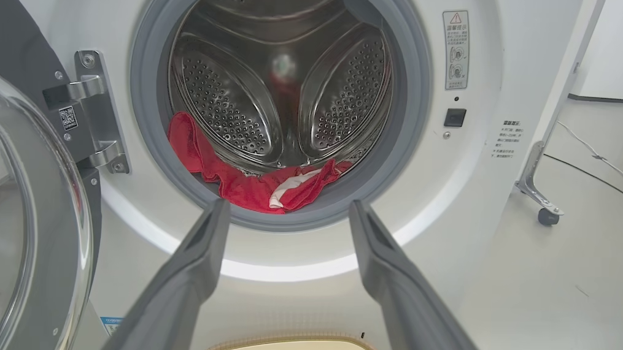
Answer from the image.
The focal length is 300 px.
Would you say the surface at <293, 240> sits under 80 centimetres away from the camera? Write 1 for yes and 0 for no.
1
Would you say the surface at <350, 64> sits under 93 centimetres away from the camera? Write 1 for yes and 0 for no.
1
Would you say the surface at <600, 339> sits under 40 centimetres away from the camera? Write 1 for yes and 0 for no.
0
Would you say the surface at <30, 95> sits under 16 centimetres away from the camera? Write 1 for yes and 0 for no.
0
